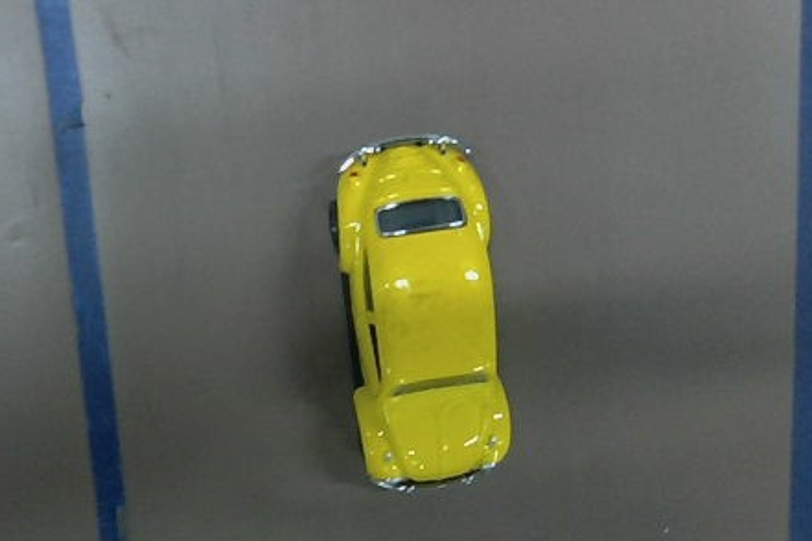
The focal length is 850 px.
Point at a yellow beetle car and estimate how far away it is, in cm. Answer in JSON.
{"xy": [409, 214], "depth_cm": 24.7}
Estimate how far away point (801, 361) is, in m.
0.292
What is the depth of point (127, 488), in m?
0.290
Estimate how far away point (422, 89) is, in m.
0.271
